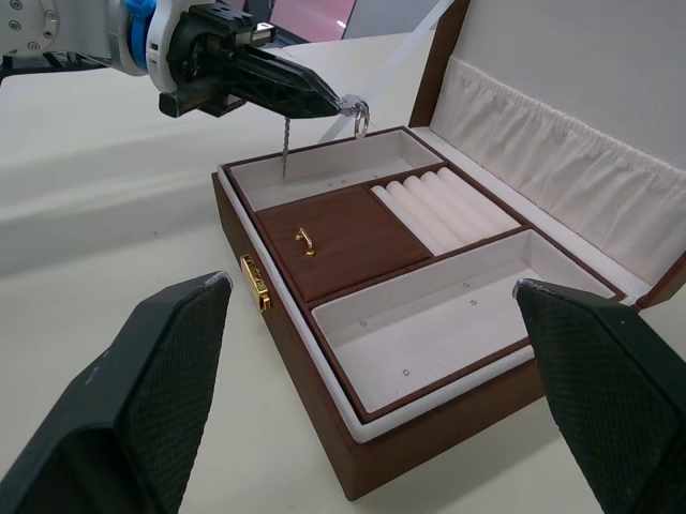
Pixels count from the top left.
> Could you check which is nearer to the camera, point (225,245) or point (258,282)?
point (258,282)
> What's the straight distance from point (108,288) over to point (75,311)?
approximately 0.024 m
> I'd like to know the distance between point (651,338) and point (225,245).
approximately 0.283 m
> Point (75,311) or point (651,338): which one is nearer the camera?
point (651,338)
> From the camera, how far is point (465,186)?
approximately 0.288 m
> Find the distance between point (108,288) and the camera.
approximately 0.278 m
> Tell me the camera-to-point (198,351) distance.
approximately 0.081 m
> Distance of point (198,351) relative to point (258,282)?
approximately 0.149 m
